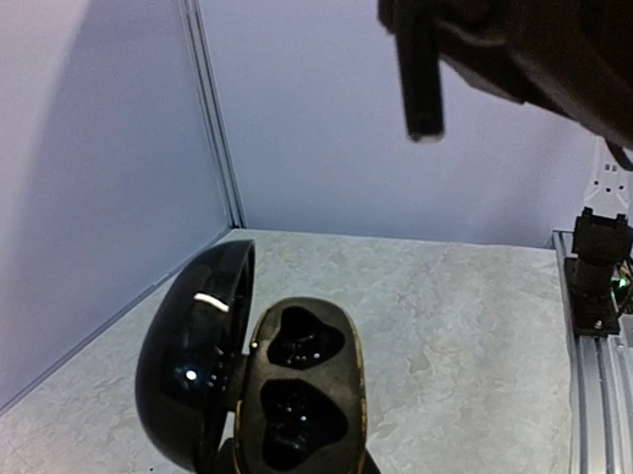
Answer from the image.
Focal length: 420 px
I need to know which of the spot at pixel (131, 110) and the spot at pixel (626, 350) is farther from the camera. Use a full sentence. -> Between the spot at pixel (131, 110) and the spot at pixel (626, 350), the greater distance from the camera belongs to the spot at pixel (131, 110).
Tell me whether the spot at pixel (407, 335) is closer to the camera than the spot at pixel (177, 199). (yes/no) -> yes
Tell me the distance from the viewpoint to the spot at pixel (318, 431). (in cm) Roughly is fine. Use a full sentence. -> The spot at pixel (318, 431) appears at a camera distance of 7 centimeters.
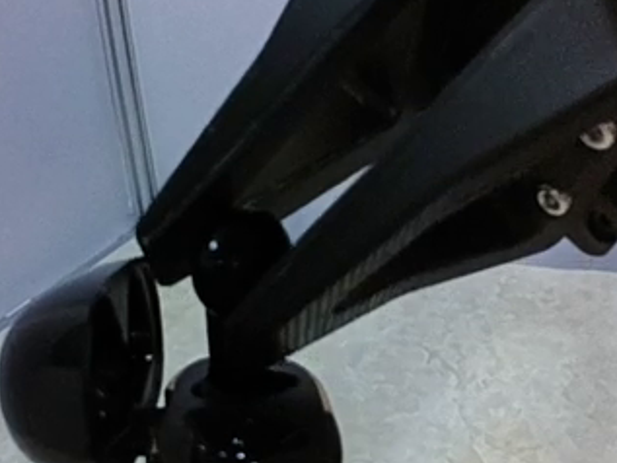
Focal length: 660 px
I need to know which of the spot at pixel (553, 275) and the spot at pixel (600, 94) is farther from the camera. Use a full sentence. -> Between the spot at pixel (553, 275) and the spot at pixel (600, 94), the greater distance from the camera belongs to the spot at pixel (553, 275).
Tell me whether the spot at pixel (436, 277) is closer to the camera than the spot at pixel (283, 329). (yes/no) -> no
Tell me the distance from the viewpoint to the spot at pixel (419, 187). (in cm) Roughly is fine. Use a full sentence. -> The spot at pixel (419, 187) appears at a camera distance of 8 centimeters.
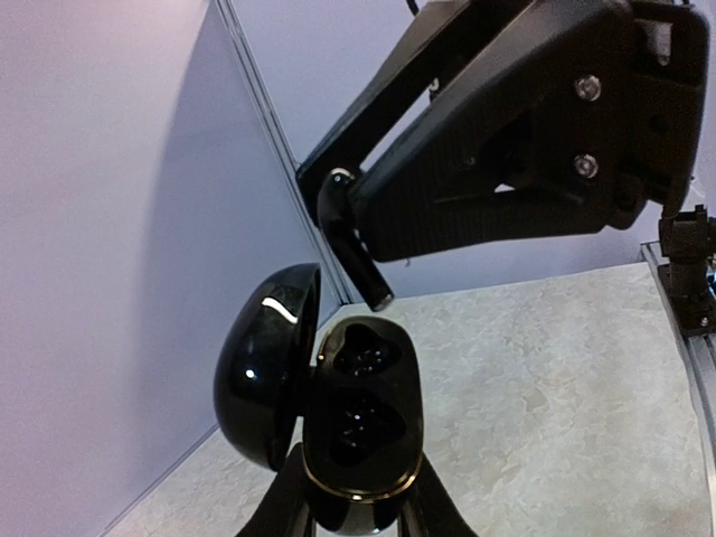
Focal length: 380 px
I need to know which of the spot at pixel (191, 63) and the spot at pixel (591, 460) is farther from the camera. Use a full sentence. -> Between the spot at pixel (191, 63) and the spot at pixel (591, 460), the greater distance from the camera belongs to the spot at pixel (191, 63).
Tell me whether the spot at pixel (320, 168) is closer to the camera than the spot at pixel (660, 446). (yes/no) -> yes
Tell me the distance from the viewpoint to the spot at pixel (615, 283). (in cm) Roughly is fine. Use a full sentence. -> The spot at pixel (615, 283) appears at a camera distance of 54 centimeters.
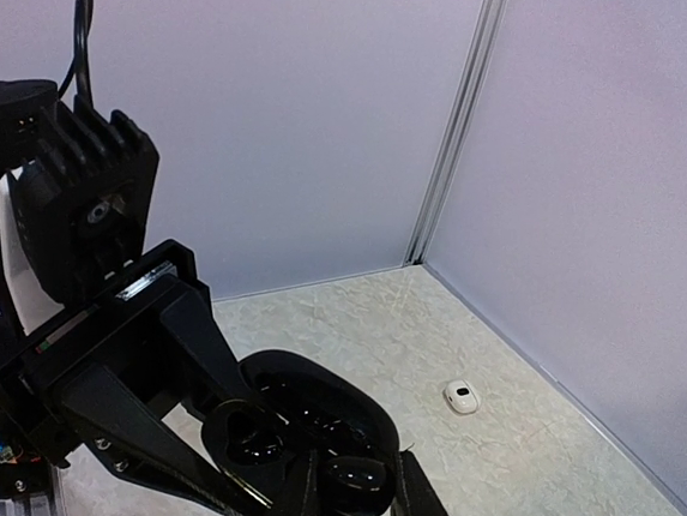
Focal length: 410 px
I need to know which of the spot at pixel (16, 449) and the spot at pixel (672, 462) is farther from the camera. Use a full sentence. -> Between the spot at pixel (16, 449) and the spot at pixel (672, 462), the greater distance from the camera belongs to the spot at pixel (672, 462).
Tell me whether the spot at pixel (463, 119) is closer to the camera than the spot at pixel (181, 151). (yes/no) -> no
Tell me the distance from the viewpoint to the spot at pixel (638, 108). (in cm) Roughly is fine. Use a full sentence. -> The spot at pixel (638, 108) appears at a camera distance of 46 centimeters.
